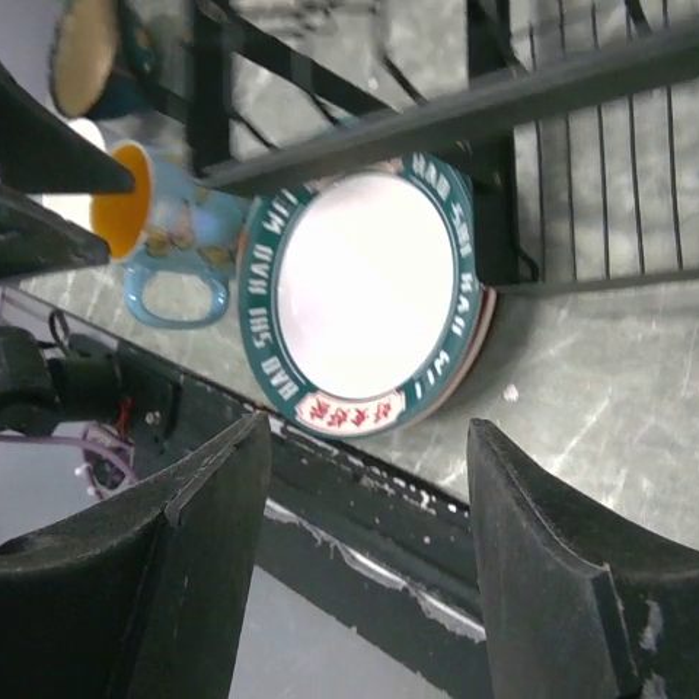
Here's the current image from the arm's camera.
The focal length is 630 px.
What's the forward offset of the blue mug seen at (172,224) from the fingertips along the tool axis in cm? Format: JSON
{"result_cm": 25.6}
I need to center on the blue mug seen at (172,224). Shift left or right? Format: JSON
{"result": "left"}
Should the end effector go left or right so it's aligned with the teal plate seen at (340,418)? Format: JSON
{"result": "left"}
